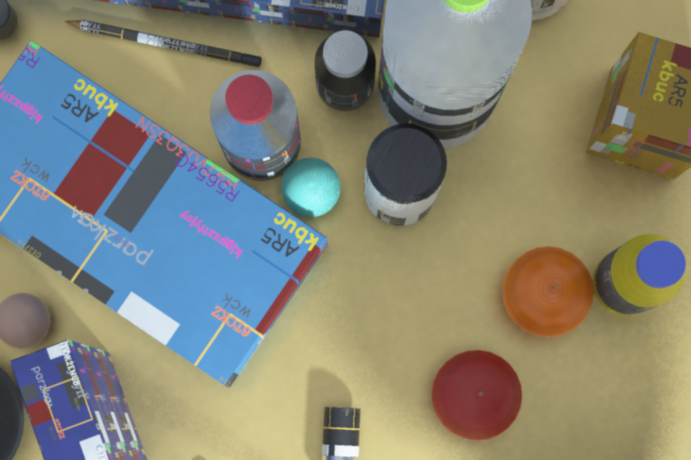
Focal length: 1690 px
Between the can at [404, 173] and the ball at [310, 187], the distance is eleven centimetres.
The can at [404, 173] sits one hundred ten centimetres from the camera.
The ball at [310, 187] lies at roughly one hundred nineteen centimetres from the camera.
